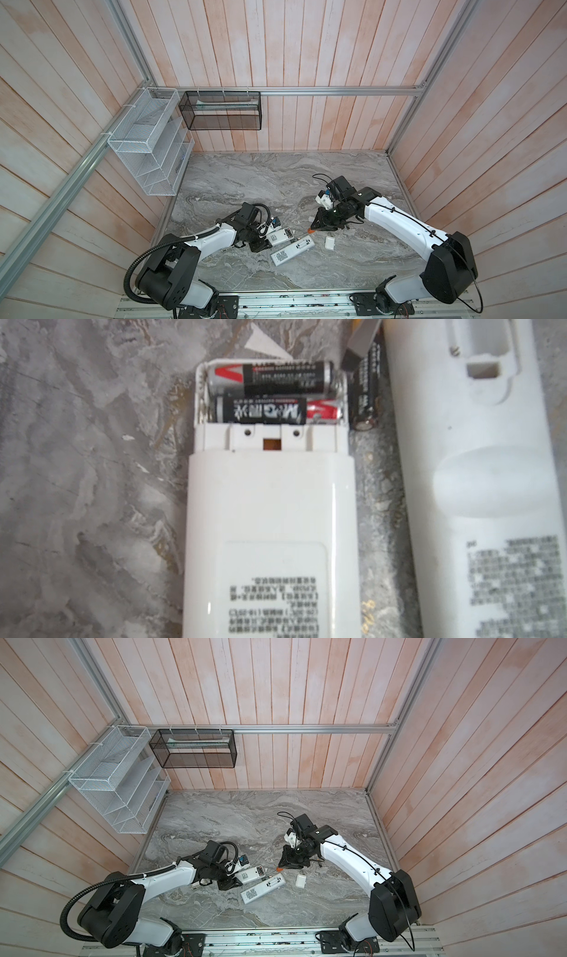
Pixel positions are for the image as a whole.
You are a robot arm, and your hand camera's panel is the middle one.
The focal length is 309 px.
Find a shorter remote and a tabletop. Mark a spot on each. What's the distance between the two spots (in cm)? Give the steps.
Shorter remote: at (268, 535), depth ≈ 9.1 cm
Tabletop: at (7, 477), depth ≈ 10.9 cm
Offset across the image ≈ 9.4 cm
Depth offset = 10.9 - 9.1 = 1.8 cm
Straight-line distance = √(offset across the image² + depth offset²) = √(9.4² + 1.8²) = 9.6 cm
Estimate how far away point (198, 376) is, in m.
0.107
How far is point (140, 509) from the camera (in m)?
0.111
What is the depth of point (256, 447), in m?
0.099
